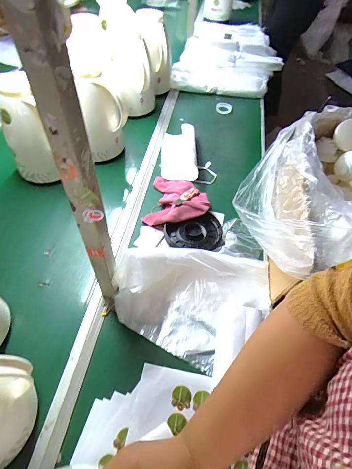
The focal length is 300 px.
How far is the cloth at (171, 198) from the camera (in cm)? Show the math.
Edge pixels: (141, 220), (210, 204)
Real size ≈ 18.7 cm
Size in the image = √((210 - 141)² + (220 - 204)²) = 71 px
Distance from the camera = focal length × real size / size in the image = 300 × 18.7 / 71 = 79.0 cm
